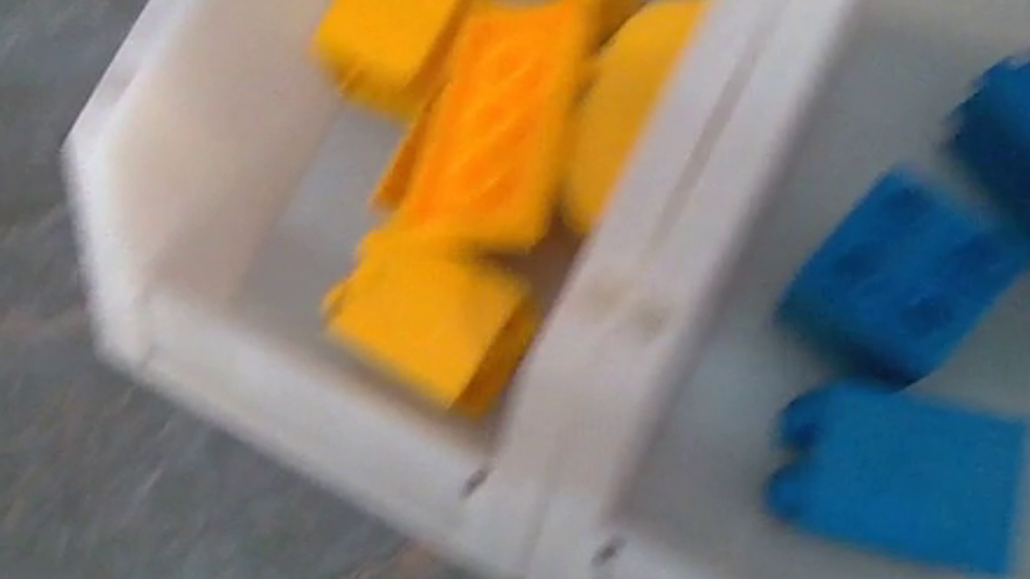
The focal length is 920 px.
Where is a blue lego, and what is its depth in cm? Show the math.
Location: (905, 477)
Edges: (883, 552), (917, 397)
Size in the image = sqrt((917 - 883)**2 + (552 - 397)**2) = 159 px
Actual size ~ 3.1 cm
Depth = focal length * actual size / size in the image = 920 * 3.1 / 159 = 17.9 cm
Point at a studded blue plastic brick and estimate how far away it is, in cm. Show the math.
Location: (914, 267)
Edges: (840, 227), (964, 334)
Size in the image = sqrt((964 - 840)**2 + (334 - 227)**2) = 164 px
Actual size ~ 3.1 cm
Depth = focal length * actual size / size in the image = 920 * 3.1 / 164 = 17.4 cm
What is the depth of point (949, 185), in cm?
22.0
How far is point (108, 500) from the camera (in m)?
0.259
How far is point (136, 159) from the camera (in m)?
0.202
